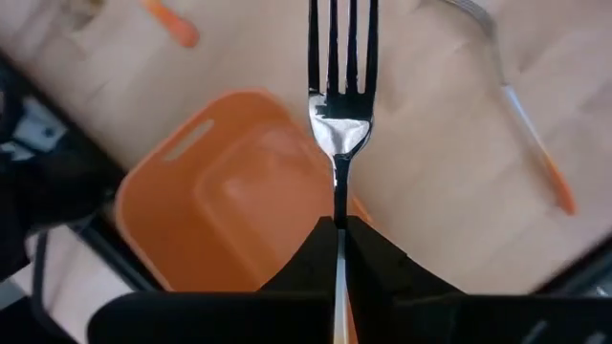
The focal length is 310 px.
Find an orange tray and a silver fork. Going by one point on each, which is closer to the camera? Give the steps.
Orange tray: at (220, 191), depth ≈ 28.2 cm
Silver fork: at (340, 124), depth ≈ 10.0 cm
Depths: 10.0 < 28.2
Closer: silver fork
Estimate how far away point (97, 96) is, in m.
0.287
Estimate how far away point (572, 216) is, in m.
0.249
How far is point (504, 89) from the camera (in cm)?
23.8
